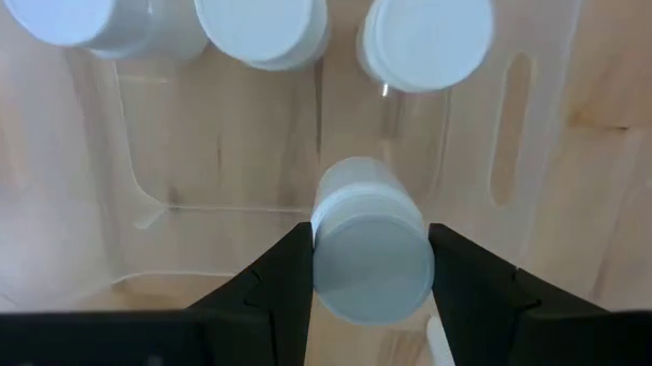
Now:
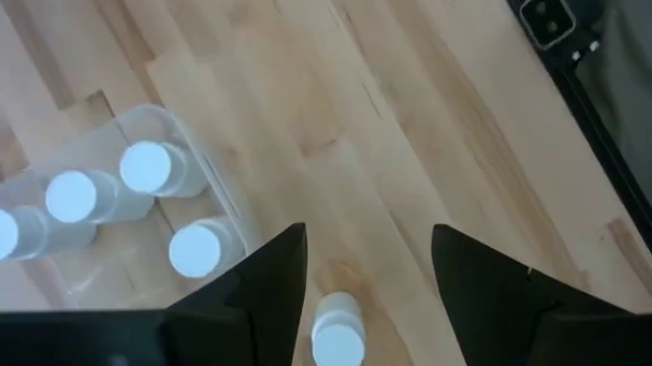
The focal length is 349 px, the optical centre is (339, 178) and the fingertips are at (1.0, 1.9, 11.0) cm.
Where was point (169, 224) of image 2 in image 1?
[317, 104]
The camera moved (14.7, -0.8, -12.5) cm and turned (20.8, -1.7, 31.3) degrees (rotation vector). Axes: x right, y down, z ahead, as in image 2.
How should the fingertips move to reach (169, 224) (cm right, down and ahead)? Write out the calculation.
Match in image 1: (317, 104)
Lens distortion: small
Without the rotation = (317, 104) rotated by (-20.8, 1.7, -31.3) degrees = (326, 245)
Disparity in x = 326 - 169 = 157 px
Pixels from centre = 326 - 339 = -13 px
Depth = (focal length × move right - pixels from centre × move ahead) / disparity = (349 × 14.7 - (-13) × (-12.5)) / 157 = (5130.3 - 162.5) / 157 = 4967.8 / 157 = 31.6 cm
Right of the camera ≈ -15.6 cm
Down from the camera ≈ 4.2 cm
From the fingertips = (right, down, depth) - fingertips = (-15.6, 4.2, 31.6) - (1.0, 1.9, 11.0) = (-16.6, 2.3, 20.6) cm
Between the fingers? no
